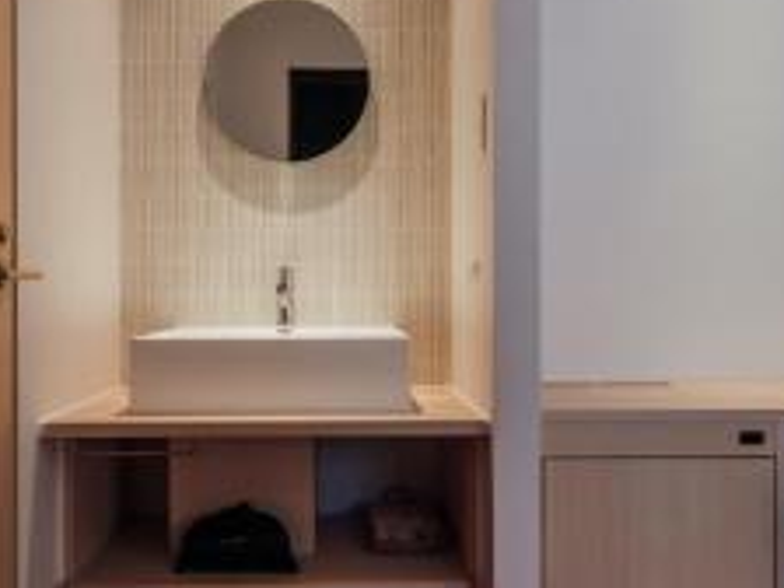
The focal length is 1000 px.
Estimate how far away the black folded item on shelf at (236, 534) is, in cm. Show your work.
Edges: (174, 559), (298, 559)
True span ≈ 28.8 cm
Span in pixels = 298 - 174 = 124 px
Distance from the camera = focal length · true span / span in pixels = 1000 · 28.8 / 124 = 232.3 cm
